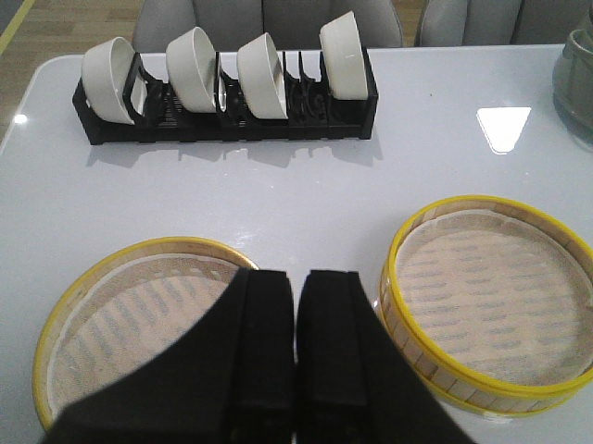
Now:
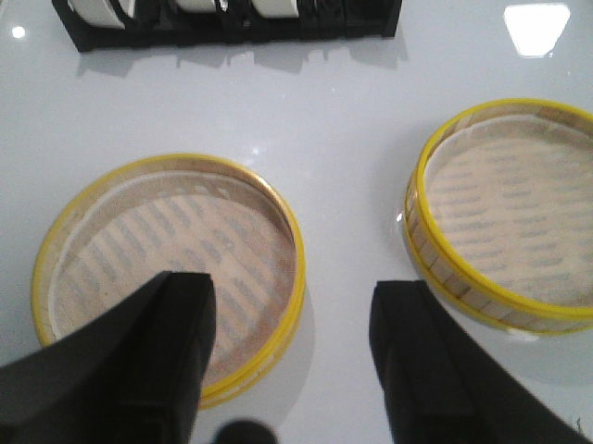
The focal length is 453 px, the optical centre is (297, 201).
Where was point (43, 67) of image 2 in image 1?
[56, 157]
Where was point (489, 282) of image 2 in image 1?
[453, 362]
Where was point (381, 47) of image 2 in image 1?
[358, 147]
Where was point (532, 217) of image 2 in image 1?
[492, 302]
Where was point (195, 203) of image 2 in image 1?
[189, 284]
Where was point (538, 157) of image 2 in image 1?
[497, 248]
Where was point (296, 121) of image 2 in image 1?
[284, 210]
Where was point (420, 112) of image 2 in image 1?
[393, 204]
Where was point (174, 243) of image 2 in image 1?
[167, 321]
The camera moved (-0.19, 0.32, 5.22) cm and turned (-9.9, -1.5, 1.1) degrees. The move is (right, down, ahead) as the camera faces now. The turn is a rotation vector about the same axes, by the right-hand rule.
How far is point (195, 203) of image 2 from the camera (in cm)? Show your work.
Same point in image 1: (189, 284)
Lens distortion: small
Without the rotation = (189, 284) rotated by (9.9, 1.5, -1.1) degrees = (204, 206)
Disparity in x = 204 - 195 = 9 px, too small to triangulate
Estimated depth ~ 43.5 cm
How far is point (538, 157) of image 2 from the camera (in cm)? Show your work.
Same point in image 1: (497, 248)
Lens distortion: small
Without the rotation = (497, 248) rotated by (9.9, 1.5, -1.1) degrees = (511, 166)
Disparity in x = 511 - 538 = -27 px
Pixels from centre = 511 - 297 = 214 px
Depth = (focal length * move right - pixels from centre * move ahead) / disparity = (453 * (-0.19) - 214 * 5.22) / (-27) = (-86.07 - 1117.08) / (-27) = -1203.15 / (-27) = 44.6 cm
